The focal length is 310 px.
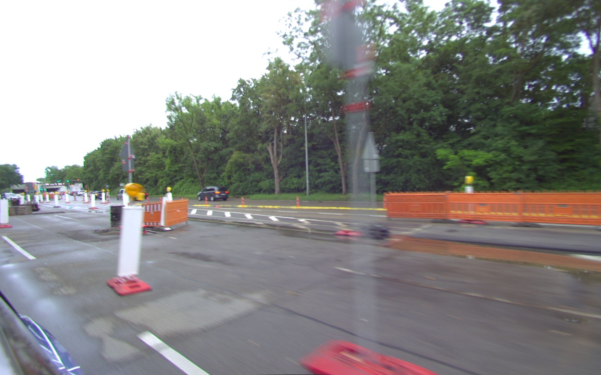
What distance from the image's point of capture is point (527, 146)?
22.2 meters

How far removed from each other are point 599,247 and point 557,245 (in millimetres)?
679

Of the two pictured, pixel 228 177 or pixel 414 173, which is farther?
pixel 228 177

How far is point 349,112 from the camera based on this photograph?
205 cm

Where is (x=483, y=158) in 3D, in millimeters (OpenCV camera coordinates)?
(12795, -1867, 21309)

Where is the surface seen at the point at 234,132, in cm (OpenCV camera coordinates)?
(-880, -754, 4468)

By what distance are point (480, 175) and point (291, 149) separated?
2043 centimetres

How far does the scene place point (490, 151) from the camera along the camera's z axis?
21.3 metres

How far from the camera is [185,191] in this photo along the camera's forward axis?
48.7 m

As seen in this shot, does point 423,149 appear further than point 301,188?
No

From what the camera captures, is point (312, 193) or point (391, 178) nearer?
point (391, 178)

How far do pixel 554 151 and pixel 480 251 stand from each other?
14628 mm

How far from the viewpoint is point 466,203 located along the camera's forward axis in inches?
425

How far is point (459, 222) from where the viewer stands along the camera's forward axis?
11.0 m

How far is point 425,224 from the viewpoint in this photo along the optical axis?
1114 cm

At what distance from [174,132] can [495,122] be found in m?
43.0

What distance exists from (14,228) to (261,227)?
1183cm

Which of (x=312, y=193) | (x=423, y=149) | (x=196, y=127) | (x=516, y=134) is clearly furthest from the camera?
(x=196, y=127)

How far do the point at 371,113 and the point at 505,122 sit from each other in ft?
79.5

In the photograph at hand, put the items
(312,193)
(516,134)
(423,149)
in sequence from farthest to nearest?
(312,193) → (423,149) → (516,134)

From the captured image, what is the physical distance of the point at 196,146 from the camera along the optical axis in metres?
44.5

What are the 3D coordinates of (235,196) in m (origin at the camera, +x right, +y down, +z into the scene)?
(-7.55, 1.20, 39.11)

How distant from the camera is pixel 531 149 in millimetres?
20138
